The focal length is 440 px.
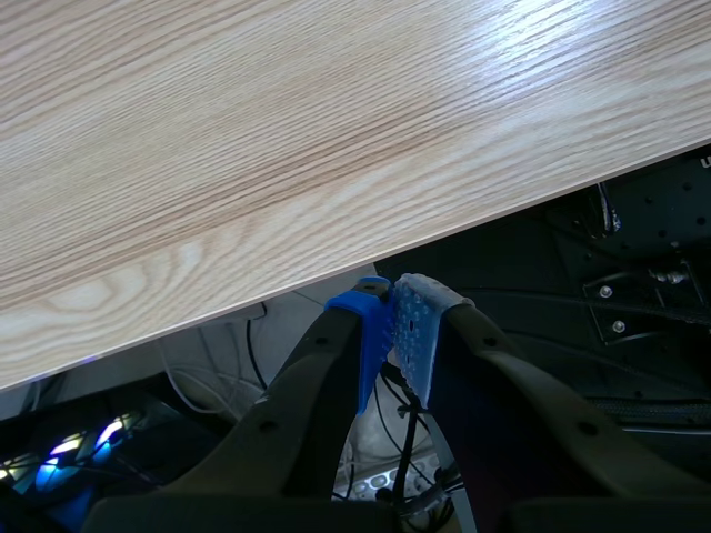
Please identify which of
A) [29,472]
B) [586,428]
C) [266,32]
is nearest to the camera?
[586,428]

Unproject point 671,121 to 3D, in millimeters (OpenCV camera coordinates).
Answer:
(116, -57, 160)

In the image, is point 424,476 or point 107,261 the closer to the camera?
point 107,261

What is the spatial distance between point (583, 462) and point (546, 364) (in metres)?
0.34

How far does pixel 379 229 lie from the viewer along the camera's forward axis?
180 mm

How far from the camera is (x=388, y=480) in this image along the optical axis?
80.7 centimetres

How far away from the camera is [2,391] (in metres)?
0.21

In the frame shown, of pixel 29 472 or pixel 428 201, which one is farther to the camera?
pixel 29 472

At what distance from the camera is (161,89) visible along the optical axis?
202 mm

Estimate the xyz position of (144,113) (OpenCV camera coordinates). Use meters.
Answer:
(-0.100, -0.076, 0.203)

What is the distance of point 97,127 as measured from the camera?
0.684 feet

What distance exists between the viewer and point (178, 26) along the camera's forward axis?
0.20 metres

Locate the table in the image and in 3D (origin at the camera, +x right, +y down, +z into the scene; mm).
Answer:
[278, 132], at (-35, -62, 190)

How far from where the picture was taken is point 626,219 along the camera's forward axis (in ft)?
1.16

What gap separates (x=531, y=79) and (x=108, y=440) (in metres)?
0.87

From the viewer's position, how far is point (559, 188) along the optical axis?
0.17 m

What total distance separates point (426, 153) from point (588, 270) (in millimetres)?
247

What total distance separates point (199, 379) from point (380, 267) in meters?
0.62
